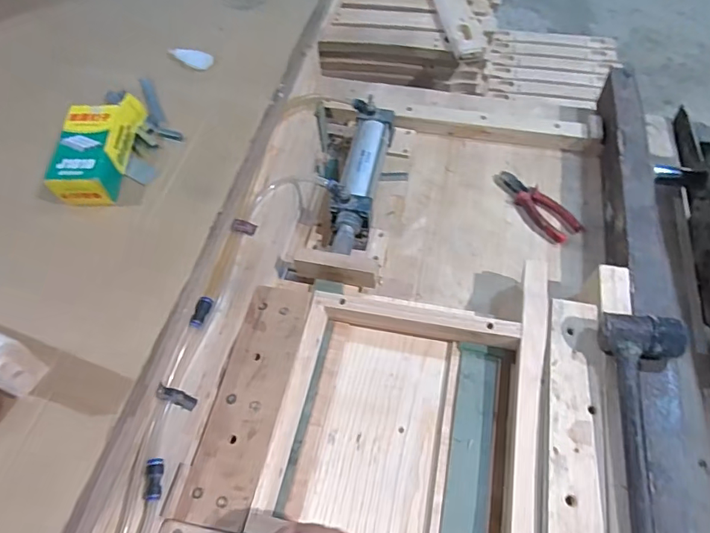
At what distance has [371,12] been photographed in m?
1.150

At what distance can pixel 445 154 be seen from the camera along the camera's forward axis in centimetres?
83.2

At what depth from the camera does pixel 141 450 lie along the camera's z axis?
1.709 feet

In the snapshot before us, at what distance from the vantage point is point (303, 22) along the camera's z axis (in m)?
0.765

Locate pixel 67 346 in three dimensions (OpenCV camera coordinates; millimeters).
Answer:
(-300, 84, 505)

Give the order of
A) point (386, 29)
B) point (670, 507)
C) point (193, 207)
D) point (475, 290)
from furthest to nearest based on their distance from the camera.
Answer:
point (386, 29) → point (475, 290) → point (193, 207) → point (670, 507)

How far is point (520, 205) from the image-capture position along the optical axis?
2.502 feet

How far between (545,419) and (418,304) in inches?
8.87

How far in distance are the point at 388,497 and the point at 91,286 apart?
0.417 m

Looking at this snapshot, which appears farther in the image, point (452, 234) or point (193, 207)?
point (452, 234)

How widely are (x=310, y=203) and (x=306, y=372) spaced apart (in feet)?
1.033

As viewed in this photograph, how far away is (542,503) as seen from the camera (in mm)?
488

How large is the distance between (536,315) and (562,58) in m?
1.509

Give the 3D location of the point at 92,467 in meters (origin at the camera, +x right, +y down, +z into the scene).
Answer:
(-0.241, 0.185, 0.444)

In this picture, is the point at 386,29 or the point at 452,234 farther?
the point at 386,29

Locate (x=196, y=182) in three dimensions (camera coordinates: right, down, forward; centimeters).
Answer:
(-20.5, -10.8, 62.0)

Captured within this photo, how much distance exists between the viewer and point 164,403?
54.9cm

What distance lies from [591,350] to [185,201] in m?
0.533

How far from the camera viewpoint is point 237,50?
0.746m

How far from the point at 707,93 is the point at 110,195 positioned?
7.519ft

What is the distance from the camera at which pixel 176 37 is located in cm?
76.3

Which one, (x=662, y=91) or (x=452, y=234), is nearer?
(x=452, y=234)

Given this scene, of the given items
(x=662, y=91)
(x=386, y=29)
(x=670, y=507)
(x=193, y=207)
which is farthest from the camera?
(x=662, y=91)
